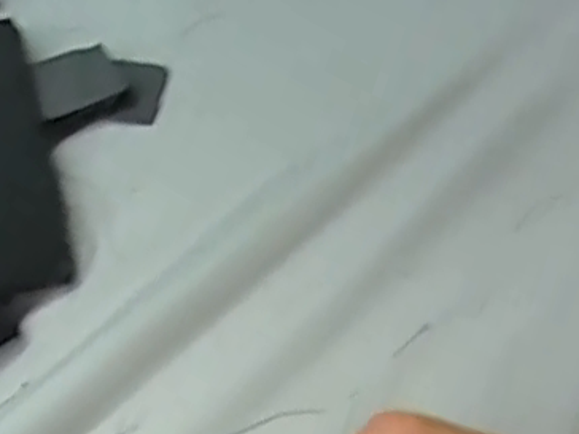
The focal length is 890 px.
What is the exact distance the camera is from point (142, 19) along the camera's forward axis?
0.529 m

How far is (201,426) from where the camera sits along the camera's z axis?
37.6 centimetres

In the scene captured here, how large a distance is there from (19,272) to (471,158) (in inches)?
8.91

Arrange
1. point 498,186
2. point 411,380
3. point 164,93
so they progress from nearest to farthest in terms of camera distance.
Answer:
point 411,380, point 498,186, point 164,93

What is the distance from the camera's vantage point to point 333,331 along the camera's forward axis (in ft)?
1.301

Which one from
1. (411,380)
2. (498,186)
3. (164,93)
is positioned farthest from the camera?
(164,93)

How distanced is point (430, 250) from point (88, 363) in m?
0.165

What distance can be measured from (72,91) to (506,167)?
23.3 cm

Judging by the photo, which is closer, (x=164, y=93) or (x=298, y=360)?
(x=298, y=360)

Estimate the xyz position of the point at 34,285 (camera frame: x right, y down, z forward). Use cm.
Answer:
(-11.9, 3.2, 41.3)

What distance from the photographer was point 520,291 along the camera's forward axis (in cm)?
41.3

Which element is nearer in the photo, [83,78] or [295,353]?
[295,353]

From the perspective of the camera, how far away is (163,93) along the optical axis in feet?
1.624

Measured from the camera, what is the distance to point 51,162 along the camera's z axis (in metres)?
0.460

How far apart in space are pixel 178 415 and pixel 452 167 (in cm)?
17.9

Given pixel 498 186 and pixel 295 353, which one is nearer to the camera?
pixel 295 353

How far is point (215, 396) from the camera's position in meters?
0.383

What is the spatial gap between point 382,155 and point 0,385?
8.28 inches

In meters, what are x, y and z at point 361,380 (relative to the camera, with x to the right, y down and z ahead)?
(0.031, 0.070, 0.385)

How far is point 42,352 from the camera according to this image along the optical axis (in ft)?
1.326

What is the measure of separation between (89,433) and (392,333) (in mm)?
138

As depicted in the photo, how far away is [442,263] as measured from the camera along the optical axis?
16.43 inches

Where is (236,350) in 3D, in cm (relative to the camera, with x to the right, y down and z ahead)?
(-2.3, 5.9, 39.3)
